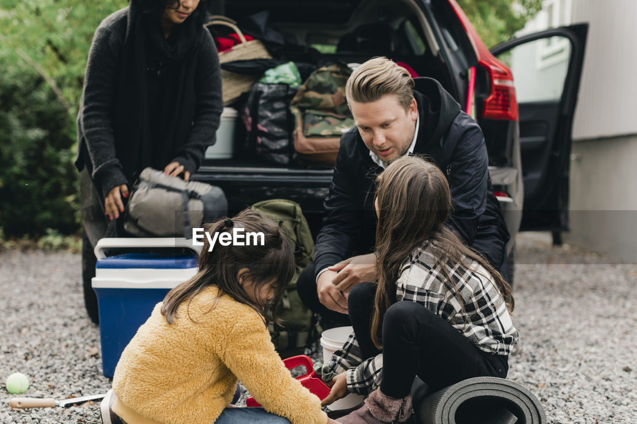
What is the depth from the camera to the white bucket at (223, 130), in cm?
376.6
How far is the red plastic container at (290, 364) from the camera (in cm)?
240.6
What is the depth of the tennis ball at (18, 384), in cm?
267.0
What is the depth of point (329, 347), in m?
2.527
